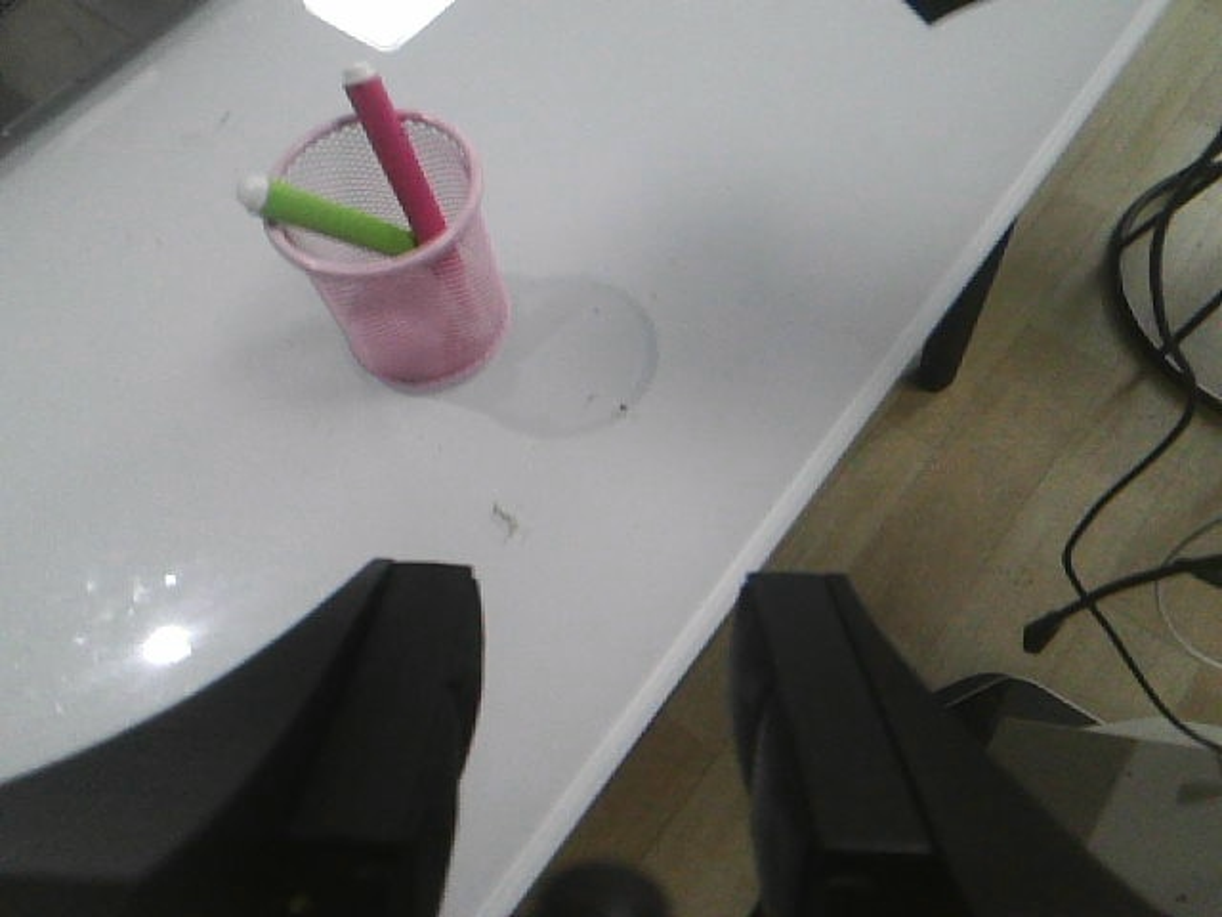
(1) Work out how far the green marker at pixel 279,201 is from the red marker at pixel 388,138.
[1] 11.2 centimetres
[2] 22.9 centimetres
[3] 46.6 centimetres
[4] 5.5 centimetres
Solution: 4
